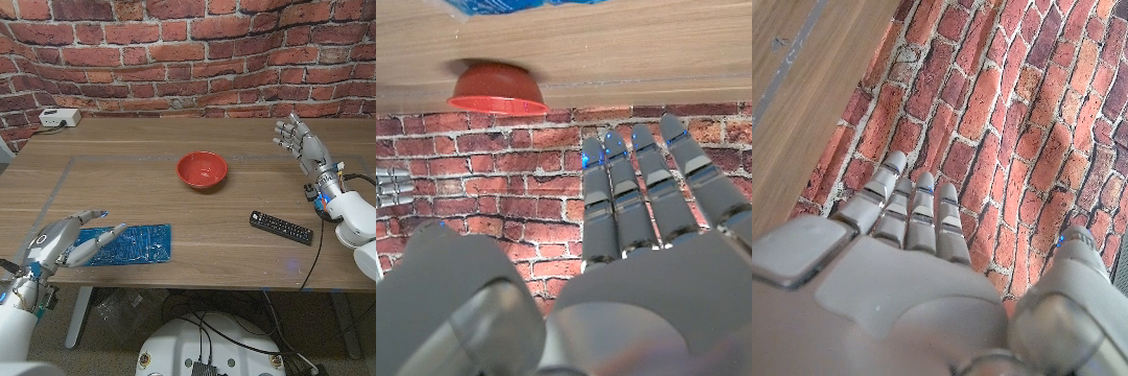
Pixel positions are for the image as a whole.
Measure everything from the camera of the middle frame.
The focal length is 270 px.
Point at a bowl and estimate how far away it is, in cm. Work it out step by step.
Pixel: (497, 87)
Edges: (457, 83), (540, 91)
Span in the image = sqrt((540 - 457)^2 + (91 - 83)^2) = 83 px
True span: about 12.2 cm
Depth = focal length * true span / span in the image = 270 * 12.2 / 83 = 39.7 cm
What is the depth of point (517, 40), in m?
0.329
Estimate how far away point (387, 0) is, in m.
0.244
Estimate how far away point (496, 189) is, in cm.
94.0
